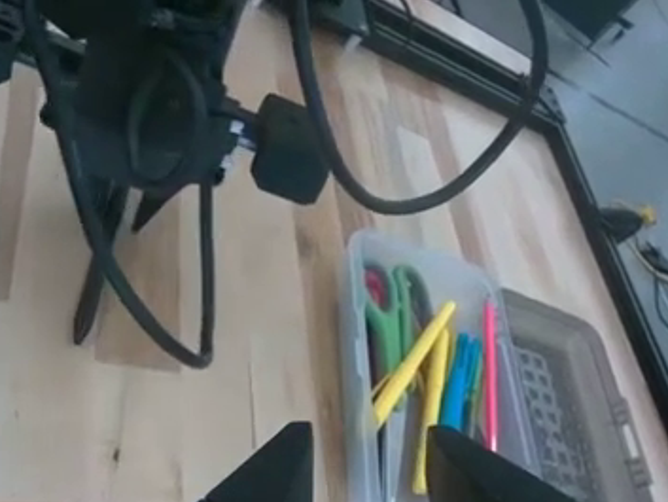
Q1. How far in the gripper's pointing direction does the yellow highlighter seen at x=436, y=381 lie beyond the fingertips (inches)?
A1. 11.1 in

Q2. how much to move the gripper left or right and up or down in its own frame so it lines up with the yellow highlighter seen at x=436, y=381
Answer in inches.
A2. 2.7 in right / 4.5 in down

